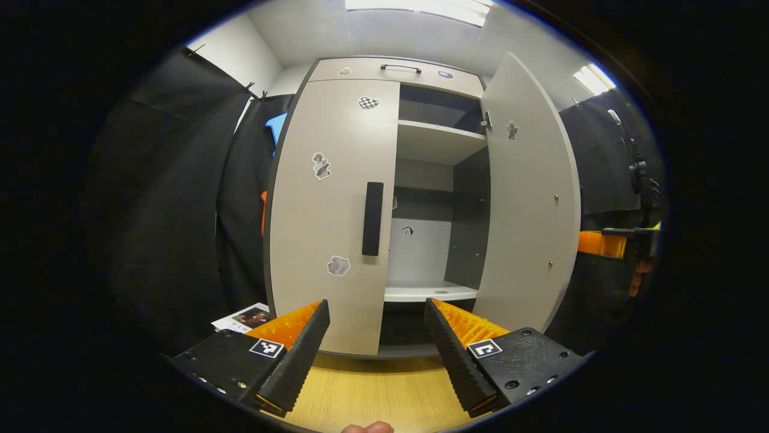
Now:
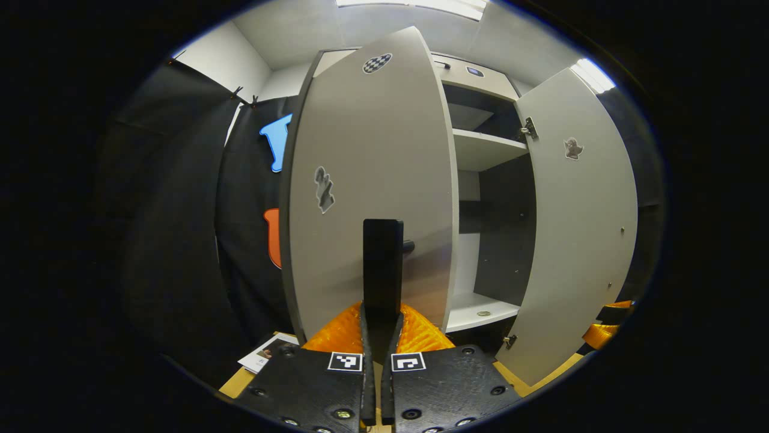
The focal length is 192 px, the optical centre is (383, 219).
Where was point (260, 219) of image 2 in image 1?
[257, 199]
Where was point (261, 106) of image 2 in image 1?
[269, 101]
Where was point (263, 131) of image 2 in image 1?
[268, 123]
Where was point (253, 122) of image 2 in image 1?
[261, 114]
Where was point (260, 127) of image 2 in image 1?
[266, 120]
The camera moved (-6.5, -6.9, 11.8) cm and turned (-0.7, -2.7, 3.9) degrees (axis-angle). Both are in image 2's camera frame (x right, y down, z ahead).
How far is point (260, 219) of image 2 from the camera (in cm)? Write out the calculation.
In image 1: (257, 199)
Lens distortion: too large to triangulate
Depth by eye: about 53.8 cm
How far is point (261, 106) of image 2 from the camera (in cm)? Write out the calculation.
In image 1: (269, 101)
Lens distortion: too large to triangulate
Depth by eye: about 54.5 cm
